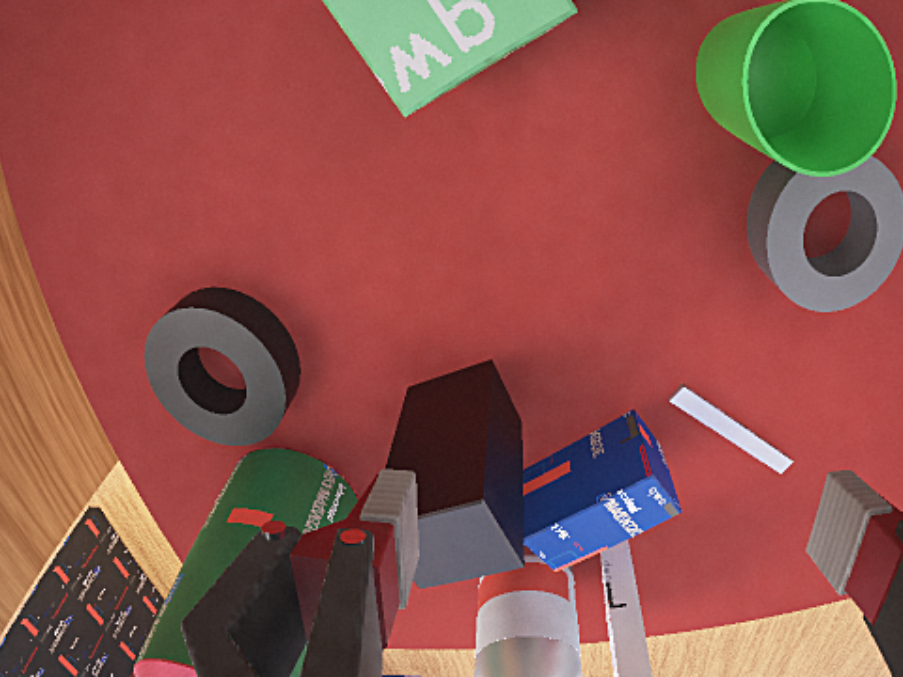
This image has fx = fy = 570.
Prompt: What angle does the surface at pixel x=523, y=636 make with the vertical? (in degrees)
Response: 1

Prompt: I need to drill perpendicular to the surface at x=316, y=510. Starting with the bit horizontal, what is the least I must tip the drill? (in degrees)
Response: 0

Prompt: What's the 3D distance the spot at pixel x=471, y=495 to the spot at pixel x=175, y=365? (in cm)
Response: 13.5

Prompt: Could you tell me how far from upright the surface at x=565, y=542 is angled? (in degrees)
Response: 90

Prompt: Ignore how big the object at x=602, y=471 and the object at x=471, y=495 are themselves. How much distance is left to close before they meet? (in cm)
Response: 2.2

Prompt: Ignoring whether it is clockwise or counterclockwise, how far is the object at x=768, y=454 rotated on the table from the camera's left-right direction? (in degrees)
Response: 32

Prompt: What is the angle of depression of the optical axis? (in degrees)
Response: 61

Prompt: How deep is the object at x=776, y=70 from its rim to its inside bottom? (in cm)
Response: 4.3

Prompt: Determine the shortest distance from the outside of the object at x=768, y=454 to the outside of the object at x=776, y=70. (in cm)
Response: 10.0

